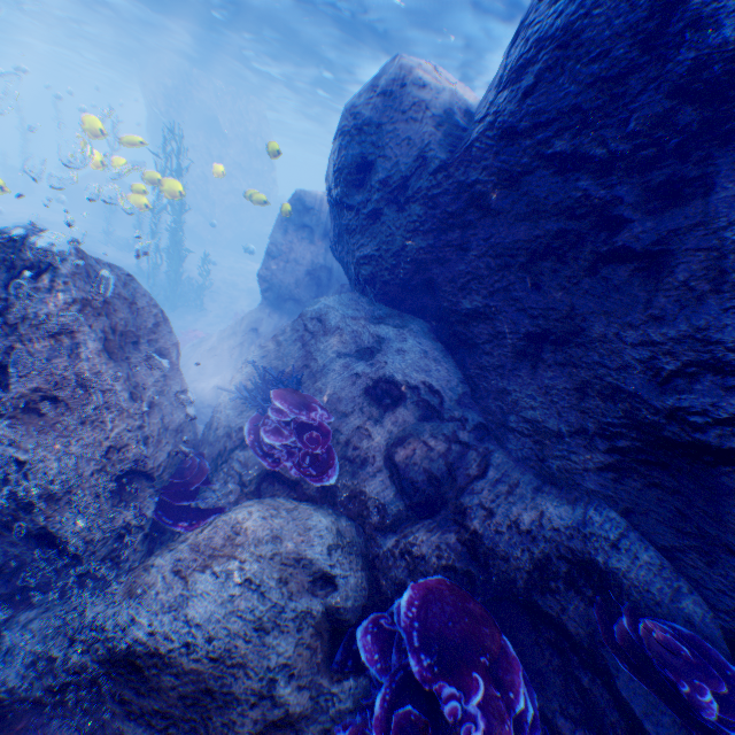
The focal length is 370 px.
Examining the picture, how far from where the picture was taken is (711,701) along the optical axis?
2436 mm

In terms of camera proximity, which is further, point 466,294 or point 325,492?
point 466,294

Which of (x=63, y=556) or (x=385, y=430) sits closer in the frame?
(x=63, y=556)

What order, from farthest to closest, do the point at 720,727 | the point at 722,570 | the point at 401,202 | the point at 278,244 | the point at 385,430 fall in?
the point at 278,244 > the point at 401,202 > the point at 385,430 > the point at 722,570 > the point at 720,727

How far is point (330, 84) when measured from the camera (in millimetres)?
22312

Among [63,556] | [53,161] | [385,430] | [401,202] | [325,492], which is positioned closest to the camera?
[63,556]

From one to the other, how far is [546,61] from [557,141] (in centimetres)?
71

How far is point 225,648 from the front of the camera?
2.61 metres

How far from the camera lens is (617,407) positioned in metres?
3.36

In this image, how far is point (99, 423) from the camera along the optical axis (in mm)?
3539

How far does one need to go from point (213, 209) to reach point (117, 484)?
32016 mm

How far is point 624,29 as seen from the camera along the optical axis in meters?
3.02

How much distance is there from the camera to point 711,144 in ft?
9.92

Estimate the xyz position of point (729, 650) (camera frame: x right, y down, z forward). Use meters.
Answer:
(2.76, 2.15, 2.79)

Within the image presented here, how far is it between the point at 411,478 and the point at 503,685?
218cm

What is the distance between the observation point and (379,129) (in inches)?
225

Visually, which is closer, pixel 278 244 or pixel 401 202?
pixel 401 202

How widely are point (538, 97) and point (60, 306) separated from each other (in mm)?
4960

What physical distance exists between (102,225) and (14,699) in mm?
35582

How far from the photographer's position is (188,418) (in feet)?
16.1

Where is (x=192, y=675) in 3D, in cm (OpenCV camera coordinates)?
(-121, 213, 254)

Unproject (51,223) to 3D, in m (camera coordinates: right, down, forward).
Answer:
(-22.16, -10.09, 25.73)

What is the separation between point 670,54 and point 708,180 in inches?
40.8
